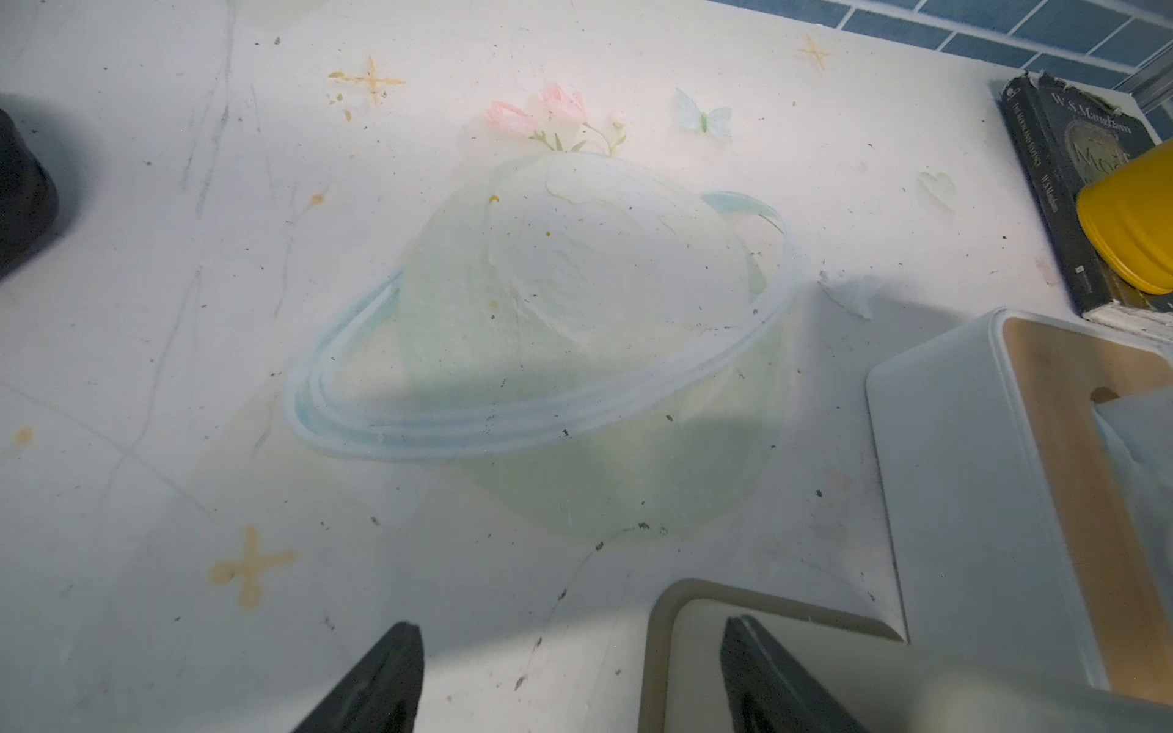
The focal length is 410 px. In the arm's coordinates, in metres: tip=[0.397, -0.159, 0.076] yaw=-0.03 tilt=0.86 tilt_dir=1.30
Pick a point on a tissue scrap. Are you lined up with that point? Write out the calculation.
Tissue scrap: at (850, 294)
Where the gripper would land if it went straight down: (527, 600)
Gap right in the image ≈ 0.190 m
Gap up in the image ≈ 0.152 m
Image right, in the arm's axes = (cos(yaw), sin(yaw)) = (cos(-0.03), sin(-0.03)) = (1.000, -0.030)
Image up, in the arm's axes = (-sin(yaw), cos(yaw)) = (0.030, 1.000)
Move = gap right × image right + gap up × image up = 0.190 × (1.000, -0.030) + 0.152 × (0.030, 1.000) = (0.195, 0.146) m
Target = tip + move = (0.397, -0.159) + (0.195, 0.146) = (0.592, -0.013) m
Length of the move = √(0.195² + 0.146²) = 0.244 m
Lined up (within 0.02 m)? 0.244 ≥ 0.02, so no
